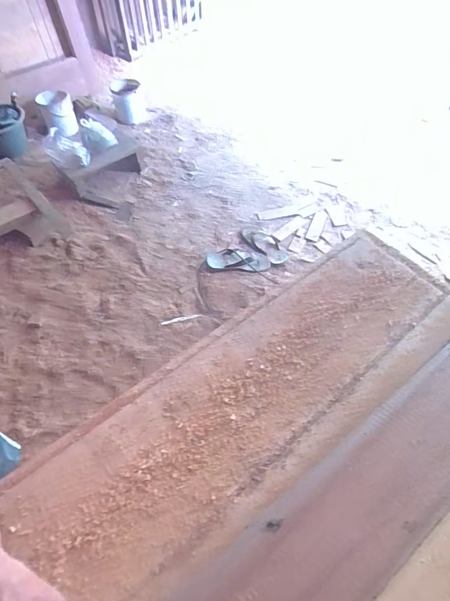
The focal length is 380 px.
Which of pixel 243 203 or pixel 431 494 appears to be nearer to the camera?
pixel 431 494

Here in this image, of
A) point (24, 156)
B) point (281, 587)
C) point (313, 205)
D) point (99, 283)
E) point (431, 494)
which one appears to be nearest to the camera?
point (281, 587)

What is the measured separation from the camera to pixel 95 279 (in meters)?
1.494

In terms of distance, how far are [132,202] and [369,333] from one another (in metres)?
1.423

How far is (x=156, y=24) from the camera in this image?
2.113 m

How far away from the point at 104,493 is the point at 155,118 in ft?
6.822

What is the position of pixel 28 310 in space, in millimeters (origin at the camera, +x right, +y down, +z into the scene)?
(-725, 35, 1406)

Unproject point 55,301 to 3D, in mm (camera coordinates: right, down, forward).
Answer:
(-633, 3, 1431)

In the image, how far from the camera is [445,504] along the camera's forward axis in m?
0.370

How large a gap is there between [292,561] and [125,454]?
0.199 m

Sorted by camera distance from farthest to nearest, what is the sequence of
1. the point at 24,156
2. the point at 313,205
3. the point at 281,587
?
the point at 24,156
the point at 313,205
the point at 281,587

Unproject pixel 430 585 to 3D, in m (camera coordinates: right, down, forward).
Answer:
(0.179, 0.248, 0.333)

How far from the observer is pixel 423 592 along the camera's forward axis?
13.01 inches

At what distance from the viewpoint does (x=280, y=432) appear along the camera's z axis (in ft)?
1.450

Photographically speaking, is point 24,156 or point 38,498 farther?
point 24,156

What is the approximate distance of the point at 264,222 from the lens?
1619 mm

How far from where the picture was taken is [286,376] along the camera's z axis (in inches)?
18.92

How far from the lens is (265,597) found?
0.327 meters

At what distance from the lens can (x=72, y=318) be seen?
1391 mm

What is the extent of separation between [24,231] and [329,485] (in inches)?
61.11

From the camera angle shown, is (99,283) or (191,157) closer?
(99,283)

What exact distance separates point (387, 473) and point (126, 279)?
126.5 centimetres

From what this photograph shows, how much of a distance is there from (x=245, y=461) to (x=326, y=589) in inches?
5.26
